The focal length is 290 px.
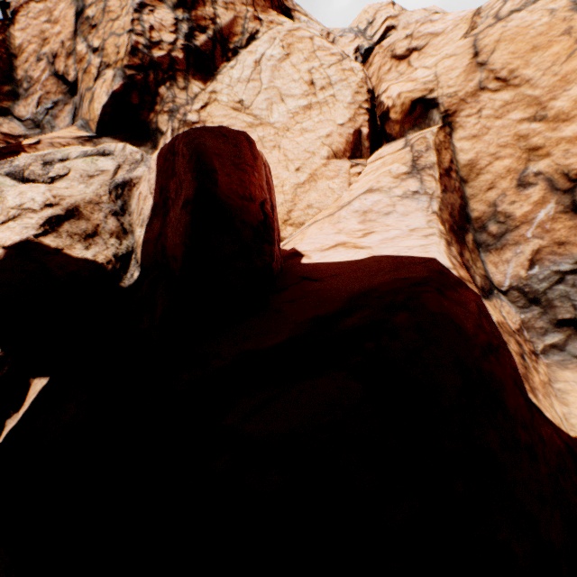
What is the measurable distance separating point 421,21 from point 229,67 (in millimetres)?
12509

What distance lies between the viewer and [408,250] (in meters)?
6.91

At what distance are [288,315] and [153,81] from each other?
57.3ft

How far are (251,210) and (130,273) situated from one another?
3679 mm

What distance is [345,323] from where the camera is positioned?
14.8 feet

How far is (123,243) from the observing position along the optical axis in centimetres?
685

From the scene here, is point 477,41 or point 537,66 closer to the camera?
point 537,66

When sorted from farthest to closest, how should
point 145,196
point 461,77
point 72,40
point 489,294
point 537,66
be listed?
point 72,40 → point 461,77 → point 537,66 → point 489,294 → point 145,196

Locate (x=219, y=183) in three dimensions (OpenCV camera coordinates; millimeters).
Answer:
(-1075, -1637, 4496)

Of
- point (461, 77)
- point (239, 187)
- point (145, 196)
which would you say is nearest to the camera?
point (239, 187)

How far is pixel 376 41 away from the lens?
845 inches

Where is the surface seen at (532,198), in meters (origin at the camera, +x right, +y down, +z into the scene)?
(10.14, -3.73, 11.99)

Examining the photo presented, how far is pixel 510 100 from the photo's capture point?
12992 mm

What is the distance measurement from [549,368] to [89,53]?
26766 mm

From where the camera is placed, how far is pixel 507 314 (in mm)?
11125

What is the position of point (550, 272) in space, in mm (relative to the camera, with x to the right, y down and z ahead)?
(10390, -626, 11445)

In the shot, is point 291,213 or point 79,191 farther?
point 291,213

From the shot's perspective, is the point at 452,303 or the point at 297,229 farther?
the point at 297,229

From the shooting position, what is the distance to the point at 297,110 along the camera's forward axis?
16.9 metres

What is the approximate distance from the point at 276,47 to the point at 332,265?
1909 cm

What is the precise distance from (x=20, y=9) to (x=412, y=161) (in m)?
26.2

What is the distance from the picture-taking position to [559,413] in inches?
312

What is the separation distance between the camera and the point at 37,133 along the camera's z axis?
57.3 feet
